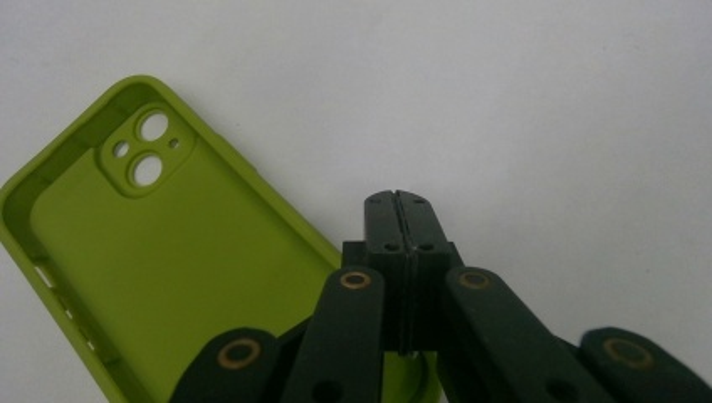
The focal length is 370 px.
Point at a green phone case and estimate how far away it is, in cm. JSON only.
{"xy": [168, 257], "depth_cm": 12.4}
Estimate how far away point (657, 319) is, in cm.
10.0
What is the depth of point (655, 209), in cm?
10.8
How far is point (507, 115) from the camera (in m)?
0.122
